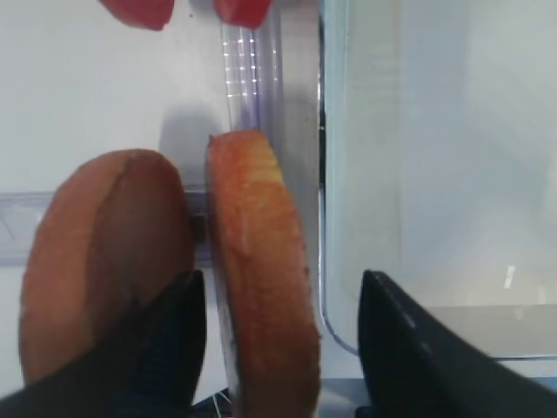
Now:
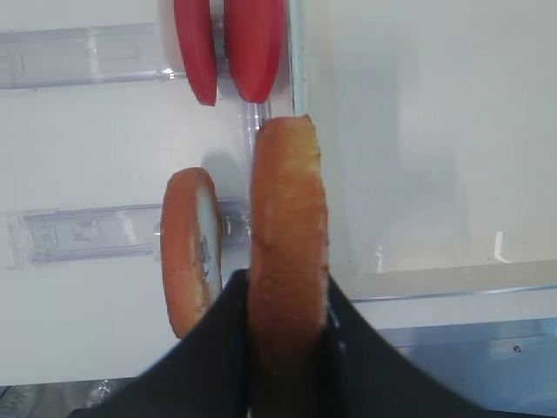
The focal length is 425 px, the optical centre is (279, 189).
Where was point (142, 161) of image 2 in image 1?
[62, 121]
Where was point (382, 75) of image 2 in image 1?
out of view
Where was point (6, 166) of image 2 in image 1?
out of view
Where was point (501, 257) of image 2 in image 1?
out of view
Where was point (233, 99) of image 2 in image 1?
[214, 18]
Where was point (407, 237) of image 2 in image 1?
[493, 258]
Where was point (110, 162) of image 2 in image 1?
[10, 120]
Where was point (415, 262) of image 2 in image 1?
[499, 295]
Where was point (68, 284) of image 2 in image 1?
out of view
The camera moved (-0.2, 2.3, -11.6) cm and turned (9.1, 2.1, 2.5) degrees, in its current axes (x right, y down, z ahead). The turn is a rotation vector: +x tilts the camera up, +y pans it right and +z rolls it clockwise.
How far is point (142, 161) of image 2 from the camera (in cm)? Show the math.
In image 1: (62, 121)
Lens distortion: small
Without the rotation = (62, 121) rotated by (-9.1, -2.1, -2.5) degrees = (43, 198)
Disparity in x = 43 - 142 = -99 px
Pixels from centre = 43 - 279 = -236 px
Depth = (focal length * move right - pixels from centre * move ahead) / disparity = (425 * (-0.2) - (-236) * (-11.6)) / (-99) = (-85 - 2737.6) / (-99) = -2822.6 / (-99) = 28.5 cm
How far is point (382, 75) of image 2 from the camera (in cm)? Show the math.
In image 1: out of view, so can't triangulate
Depth: about 27.7 cm
